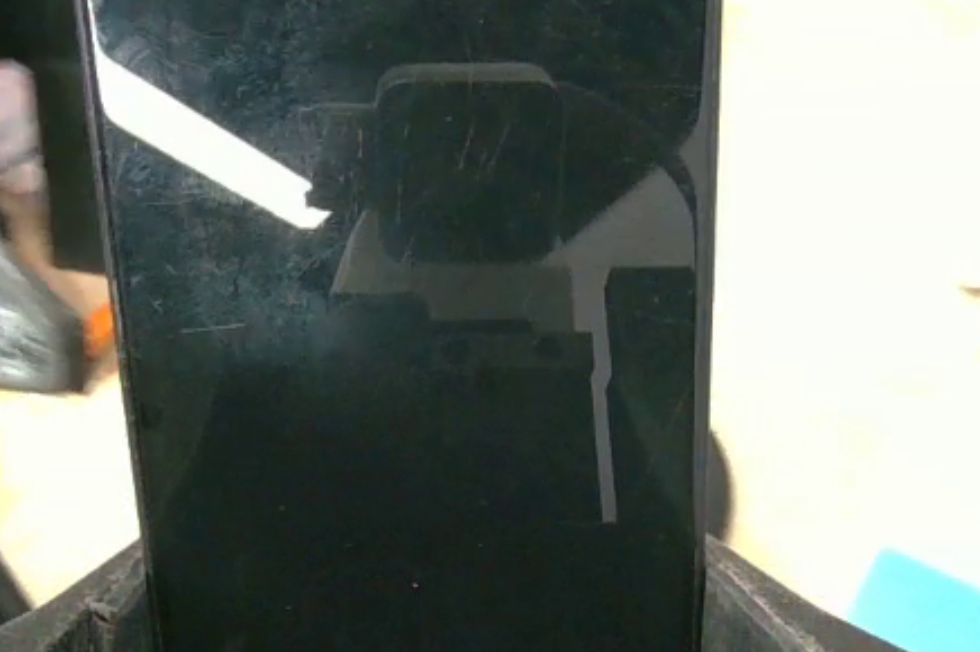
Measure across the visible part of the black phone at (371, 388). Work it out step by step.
Physical size ≈ 7.0 cm
Opposite edges: (124, 388), (704, 388)
Apparent size = 704 - 124 = 580 px
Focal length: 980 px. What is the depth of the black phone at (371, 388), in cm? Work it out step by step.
Distance = focal length × physical size / apparent size = 980 × 7.0 / 580 = 11.8 cm
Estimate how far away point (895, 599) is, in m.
0.397
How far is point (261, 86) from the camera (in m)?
0.109
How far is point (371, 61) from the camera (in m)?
0.109
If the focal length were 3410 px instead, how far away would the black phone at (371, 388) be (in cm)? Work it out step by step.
Distance = focal length × physical size / apparent size = 3410 × 7.0 / 580 = 41.2 cm
